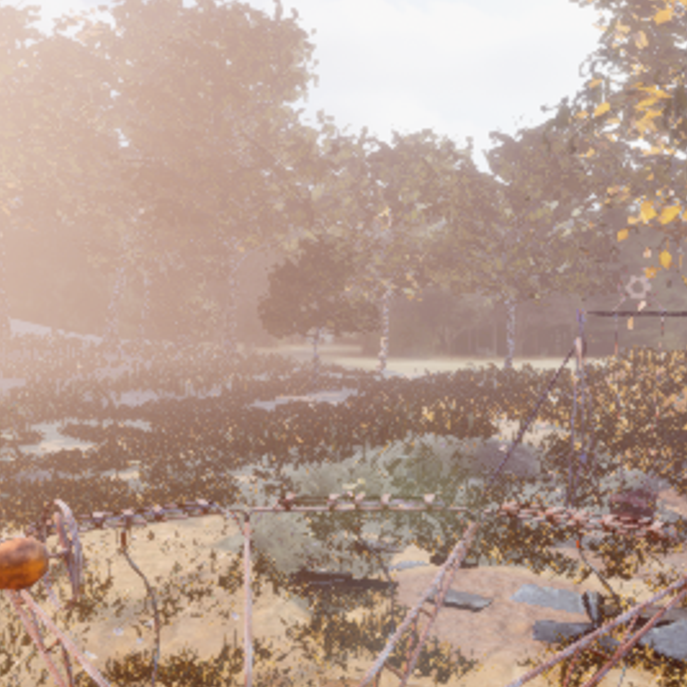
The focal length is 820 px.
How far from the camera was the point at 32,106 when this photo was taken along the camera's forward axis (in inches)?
2504

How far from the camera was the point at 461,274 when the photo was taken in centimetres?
6308

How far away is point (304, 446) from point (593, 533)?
39.5 feet

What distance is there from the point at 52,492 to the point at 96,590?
776 cm

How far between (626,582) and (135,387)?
3799 cm

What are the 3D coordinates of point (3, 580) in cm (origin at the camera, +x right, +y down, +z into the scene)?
(-295, 205, 778)

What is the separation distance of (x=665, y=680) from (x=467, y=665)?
3.30 metres

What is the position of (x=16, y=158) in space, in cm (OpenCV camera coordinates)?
(-2418, -1420, 6379)

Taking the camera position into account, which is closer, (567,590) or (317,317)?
(567,590)

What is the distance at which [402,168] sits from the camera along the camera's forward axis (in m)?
68.1

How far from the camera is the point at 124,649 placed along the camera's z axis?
52.4ft

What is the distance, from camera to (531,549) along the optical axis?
70.6 ft

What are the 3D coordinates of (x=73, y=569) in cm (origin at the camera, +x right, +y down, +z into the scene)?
(-248, 209, 818)

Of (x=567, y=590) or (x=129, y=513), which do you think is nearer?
(x=129, y=513)

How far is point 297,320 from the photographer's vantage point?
4770 centimetres

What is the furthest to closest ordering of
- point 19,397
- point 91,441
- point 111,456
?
point 19,397, point 91,441, point 111,456

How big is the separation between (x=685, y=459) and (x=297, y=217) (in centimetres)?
3449

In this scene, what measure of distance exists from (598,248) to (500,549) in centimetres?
4346

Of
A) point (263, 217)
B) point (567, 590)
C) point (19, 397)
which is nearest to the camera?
point (567, 590)

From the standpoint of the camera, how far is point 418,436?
33.1 meters

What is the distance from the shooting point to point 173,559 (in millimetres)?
18397

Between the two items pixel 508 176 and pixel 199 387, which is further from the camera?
pixel 508 176

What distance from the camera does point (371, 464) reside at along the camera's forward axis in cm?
2822
